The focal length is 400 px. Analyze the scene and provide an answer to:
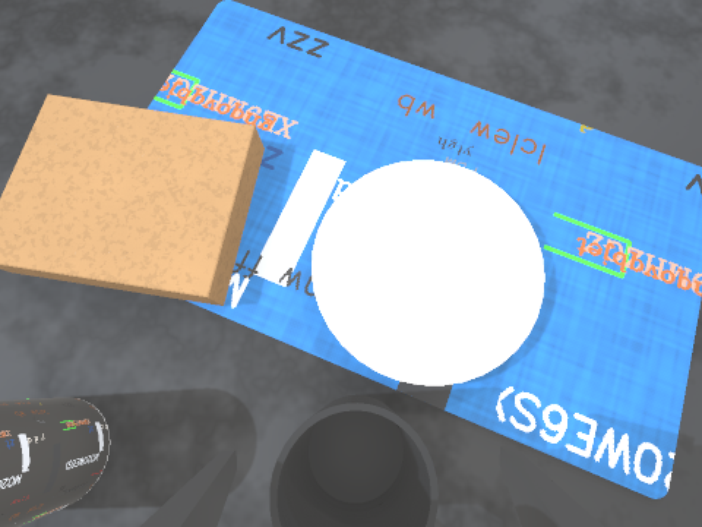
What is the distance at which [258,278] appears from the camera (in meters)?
0.295

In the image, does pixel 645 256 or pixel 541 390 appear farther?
pixel 645 256

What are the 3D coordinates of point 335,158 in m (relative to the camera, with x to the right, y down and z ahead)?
(-0.012, -0.083, 0.321)

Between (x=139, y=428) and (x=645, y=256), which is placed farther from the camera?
(x=645, y=256)

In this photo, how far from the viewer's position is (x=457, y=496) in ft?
0.835

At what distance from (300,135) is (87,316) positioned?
204 millimetres

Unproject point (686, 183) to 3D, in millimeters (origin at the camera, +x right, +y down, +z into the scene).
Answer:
(269, -64, 309)

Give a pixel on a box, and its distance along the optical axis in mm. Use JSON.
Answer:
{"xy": [126, 201], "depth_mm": 278}

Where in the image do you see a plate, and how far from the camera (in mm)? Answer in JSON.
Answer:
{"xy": [427, 273], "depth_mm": 289}

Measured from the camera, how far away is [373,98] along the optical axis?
336 millimetres

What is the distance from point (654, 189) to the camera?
309mm

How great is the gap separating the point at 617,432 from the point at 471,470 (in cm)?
10.2

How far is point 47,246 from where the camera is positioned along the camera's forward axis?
0.270 metres

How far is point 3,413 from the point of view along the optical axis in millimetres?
205

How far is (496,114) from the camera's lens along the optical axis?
1.083ft

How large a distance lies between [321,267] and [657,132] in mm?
304

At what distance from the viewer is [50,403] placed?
0.797 ft

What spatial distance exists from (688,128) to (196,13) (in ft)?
1.438

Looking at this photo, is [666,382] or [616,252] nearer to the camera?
[666,382]
